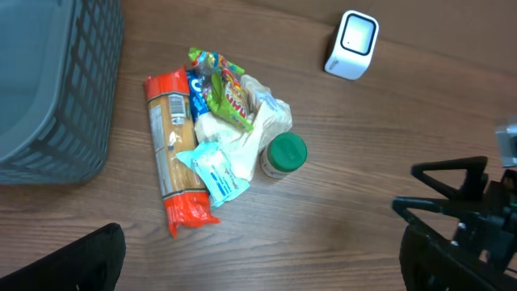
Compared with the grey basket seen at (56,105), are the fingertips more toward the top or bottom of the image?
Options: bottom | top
bottom
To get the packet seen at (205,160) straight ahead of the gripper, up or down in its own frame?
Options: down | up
down
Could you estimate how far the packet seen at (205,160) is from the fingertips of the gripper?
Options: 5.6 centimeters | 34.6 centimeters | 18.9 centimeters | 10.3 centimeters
34.6 centimeters
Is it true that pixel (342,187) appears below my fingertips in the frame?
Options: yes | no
no
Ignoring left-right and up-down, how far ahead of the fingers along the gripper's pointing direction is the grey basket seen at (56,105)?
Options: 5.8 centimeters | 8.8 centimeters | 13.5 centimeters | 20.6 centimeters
13.5 centimeters
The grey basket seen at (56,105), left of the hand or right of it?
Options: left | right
left
